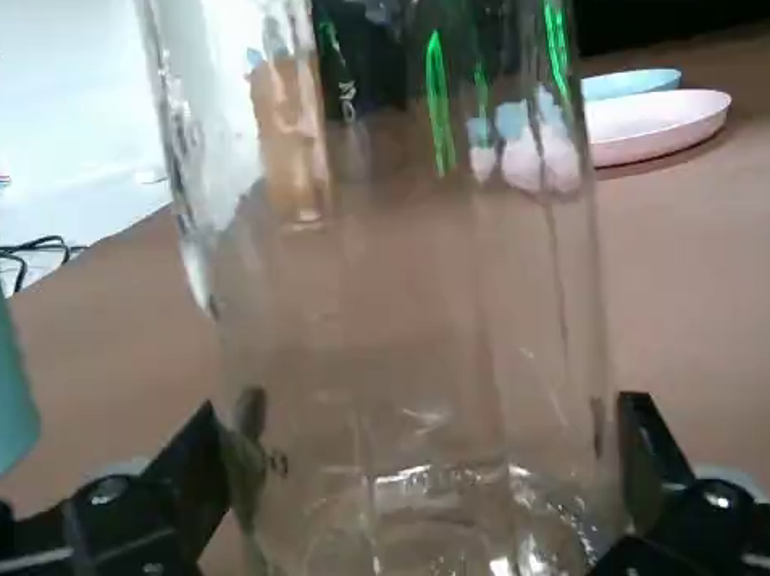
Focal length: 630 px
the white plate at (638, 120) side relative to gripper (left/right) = right
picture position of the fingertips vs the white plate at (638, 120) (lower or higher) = lower
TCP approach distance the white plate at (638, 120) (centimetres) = 41.1
